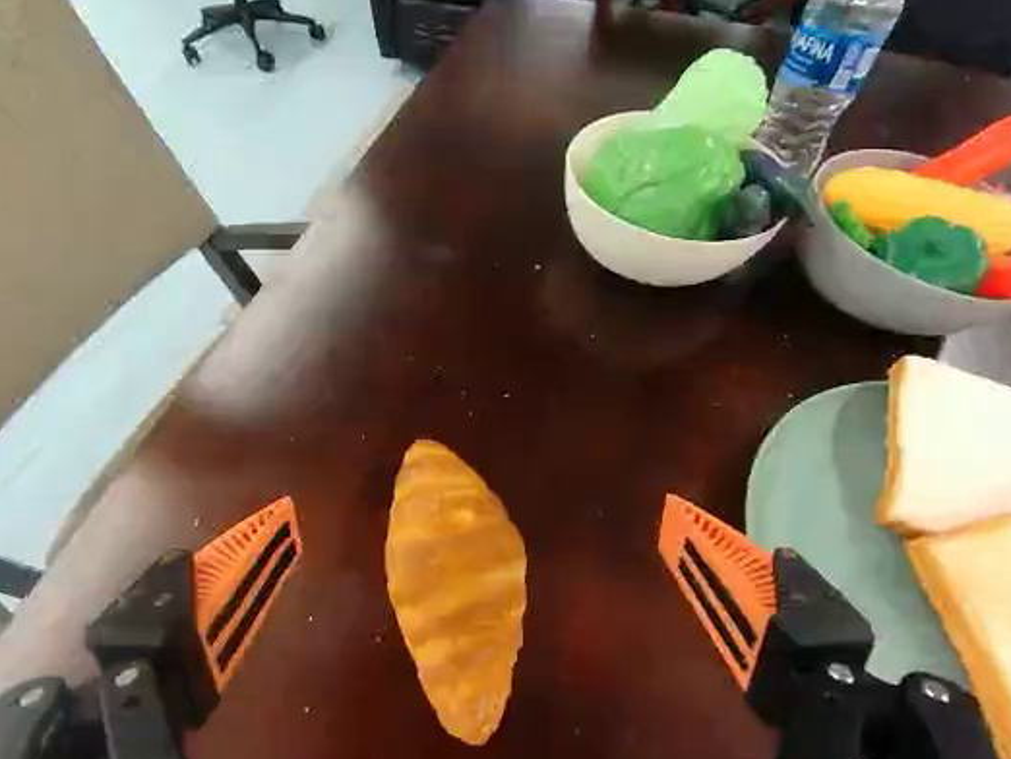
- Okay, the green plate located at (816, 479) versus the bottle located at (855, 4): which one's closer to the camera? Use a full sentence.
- Between the green plate located at (816, 479) and the bottle located at (855, 4), the one more in the foreground is the green plate.
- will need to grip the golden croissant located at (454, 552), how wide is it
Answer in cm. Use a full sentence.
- A gripper closing on the golden croissant located at (454, 552) needs an opening of about 6.2 cm.
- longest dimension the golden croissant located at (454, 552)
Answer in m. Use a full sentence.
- Measured end to end, the golden croissant located at (454, 552) is approximately 0.126 m.
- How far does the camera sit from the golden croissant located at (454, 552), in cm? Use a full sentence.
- The distance from the camera to the golden croissant located at (454, 552) is 21.0 cm.
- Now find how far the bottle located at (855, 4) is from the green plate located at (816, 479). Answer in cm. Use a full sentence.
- Between the green plate located at (816, 479) and the bottle located at (855, 4), the distance is 33.9 cm.
